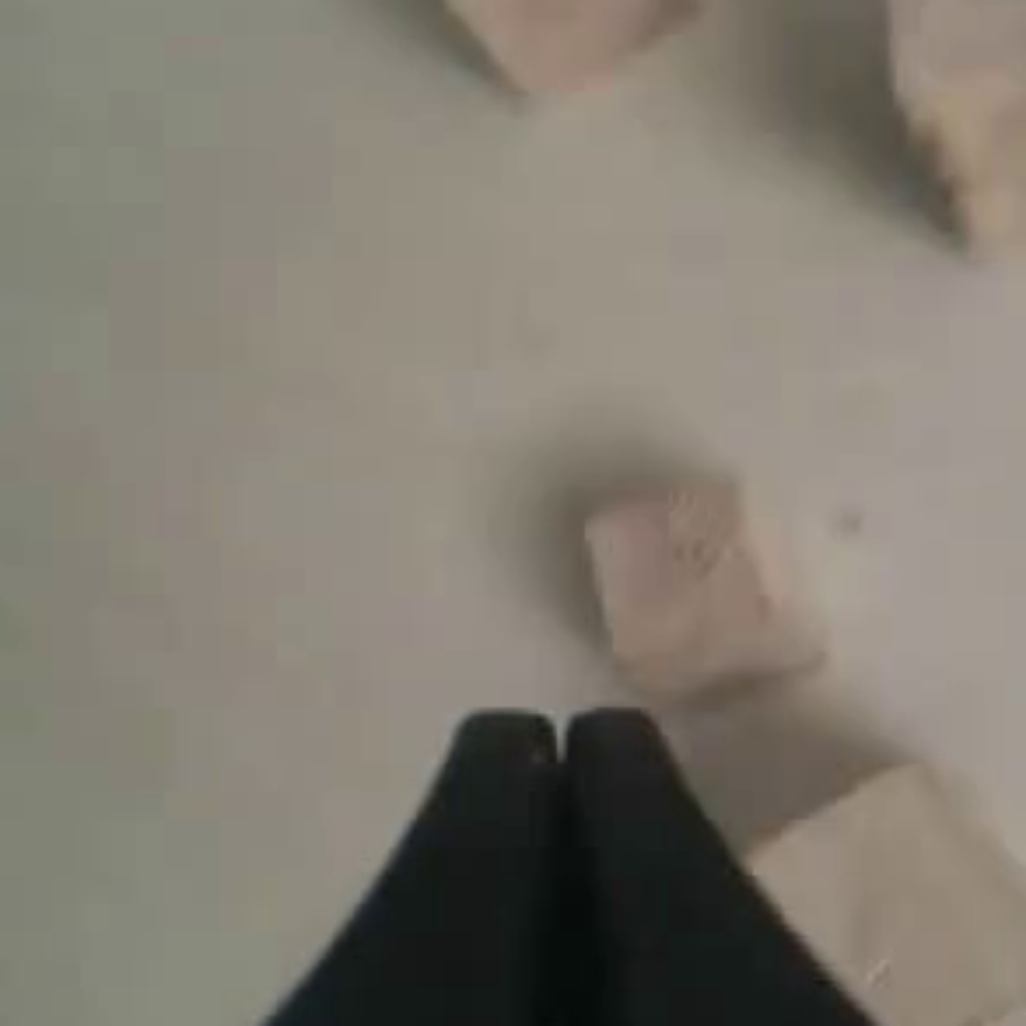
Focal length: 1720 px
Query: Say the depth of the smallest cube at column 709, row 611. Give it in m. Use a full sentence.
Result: From the lens, the smallest cube at column 709, row 611 is about 0.377 meters away.
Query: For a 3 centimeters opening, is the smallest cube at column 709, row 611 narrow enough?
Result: No
